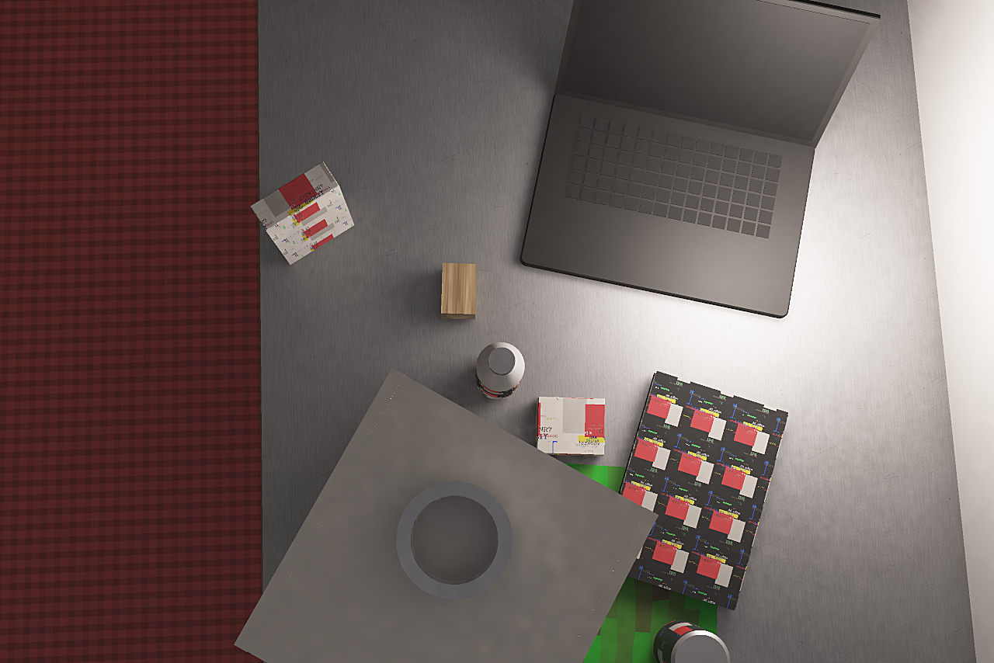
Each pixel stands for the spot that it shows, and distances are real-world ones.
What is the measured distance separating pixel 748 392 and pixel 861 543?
0.230 metres

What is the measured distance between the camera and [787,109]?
1.392 metres

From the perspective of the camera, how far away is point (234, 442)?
2089mm

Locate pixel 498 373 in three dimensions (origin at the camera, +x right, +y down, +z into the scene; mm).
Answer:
(1, 46, 1230)

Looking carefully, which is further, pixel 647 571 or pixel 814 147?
pixel 814 147

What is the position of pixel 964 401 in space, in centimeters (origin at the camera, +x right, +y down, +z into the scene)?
(57.0, 8.6, 135.9)

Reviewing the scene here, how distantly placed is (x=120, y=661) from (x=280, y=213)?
116.3 cm

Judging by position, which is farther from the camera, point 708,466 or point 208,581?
point 208,581

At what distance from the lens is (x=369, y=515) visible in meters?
1.009

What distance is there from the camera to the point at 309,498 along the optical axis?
53.48 inches

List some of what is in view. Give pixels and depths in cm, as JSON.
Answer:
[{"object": "block", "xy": [458, 291], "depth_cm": 136.4}, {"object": "box", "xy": [570, 426], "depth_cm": 135.1}]

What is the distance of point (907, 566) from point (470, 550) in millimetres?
646

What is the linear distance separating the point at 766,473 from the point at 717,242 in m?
0.296

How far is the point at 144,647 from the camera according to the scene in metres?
2.026

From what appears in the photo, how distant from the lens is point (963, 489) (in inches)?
53.93

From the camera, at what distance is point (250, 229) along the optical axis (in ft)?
7.066

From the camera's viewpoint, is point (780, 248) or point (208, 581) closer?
point (780, 248)

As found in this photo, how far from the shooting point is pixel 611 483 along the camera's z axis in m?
1.372
